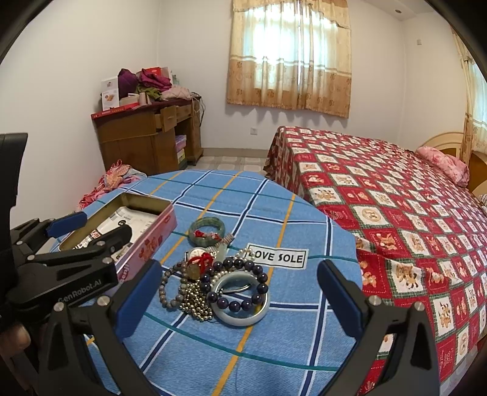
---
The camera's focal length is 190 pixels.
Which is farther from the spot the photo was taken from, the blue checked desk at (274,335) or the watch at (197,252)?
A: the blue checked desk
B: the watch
B
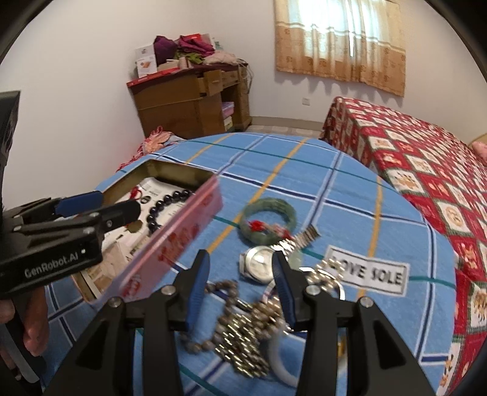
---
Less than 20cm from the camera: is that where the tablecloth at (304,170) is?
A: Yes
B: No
B
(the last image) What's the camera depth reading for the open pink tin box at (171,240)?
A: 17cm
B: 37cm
A
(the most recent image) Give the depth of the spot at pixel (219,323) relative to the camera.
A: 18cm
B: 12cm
B
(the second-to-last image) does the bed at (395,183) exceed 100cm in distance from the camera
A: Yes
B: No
B
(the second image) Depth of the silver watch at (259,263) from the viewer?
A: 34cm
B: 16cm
B
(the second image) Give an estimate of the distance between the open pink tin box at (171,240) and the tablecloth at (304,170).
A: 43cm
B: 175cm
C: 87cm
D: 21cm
D
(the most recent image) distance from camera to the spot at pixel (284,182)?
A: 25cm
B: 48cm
A
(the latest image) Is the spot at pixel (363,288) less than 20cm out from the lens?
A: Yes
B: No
A
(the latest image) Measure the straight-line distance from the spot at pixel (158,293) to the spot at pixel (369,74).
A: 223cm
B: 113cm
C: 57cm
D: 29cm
A
